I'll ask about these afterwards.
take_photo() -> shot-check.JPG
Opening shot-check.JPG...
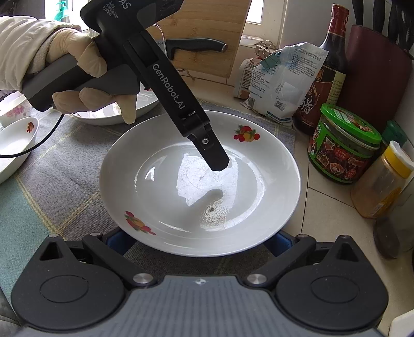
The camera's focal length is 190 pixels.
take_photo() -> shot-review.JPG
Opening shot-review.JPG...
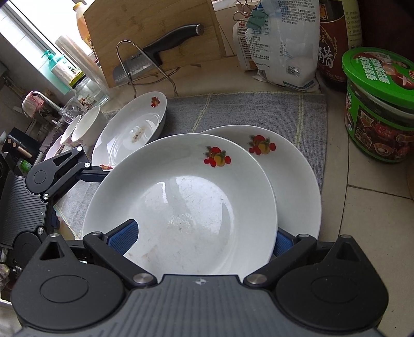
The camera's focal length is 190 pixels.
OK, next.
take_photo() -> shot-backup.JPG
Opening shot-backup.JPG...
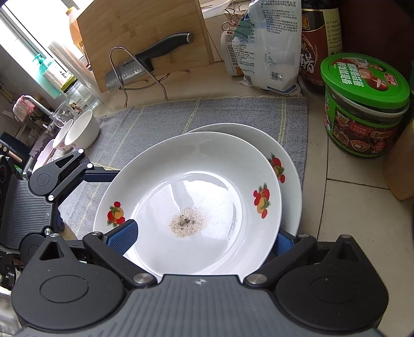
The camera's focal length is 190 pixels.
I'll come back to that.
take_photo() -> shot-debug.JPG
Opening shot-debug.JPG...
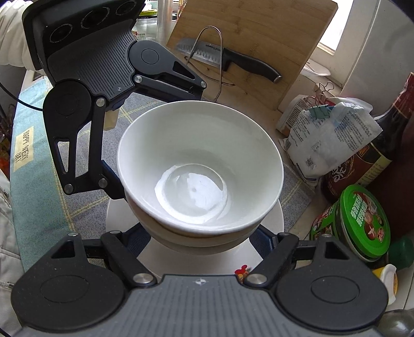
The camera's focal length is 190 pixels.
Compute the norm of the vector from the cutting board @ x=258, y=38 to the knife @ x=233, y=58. approx. 64 mm
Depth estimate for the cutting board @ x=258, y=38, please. approx. 267 mm
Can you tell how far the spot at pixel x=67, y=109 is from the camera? approx. 112 mm
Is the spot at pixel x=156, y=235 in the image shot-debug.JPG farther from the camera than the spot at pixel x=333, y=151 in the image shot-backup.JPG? no
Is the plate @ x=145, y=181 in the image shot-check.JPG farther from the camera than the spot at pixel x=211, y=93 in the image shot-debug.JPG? no
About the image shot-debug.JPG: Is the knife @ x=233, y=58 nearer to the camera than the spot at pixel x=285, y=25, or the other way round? the spot at pixel x=285, y=25
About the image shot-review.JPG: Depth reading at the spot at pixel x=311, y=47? approx. 147 mm
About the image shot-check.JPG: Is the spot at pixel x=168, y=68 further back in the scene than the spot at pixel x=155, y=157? no
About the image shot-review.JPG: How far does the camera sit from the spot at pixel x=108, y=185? approx. 171 mm
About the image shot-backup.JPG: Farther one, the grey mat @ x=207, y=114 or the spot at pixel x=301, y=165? the grey mat @ x=207, y=114
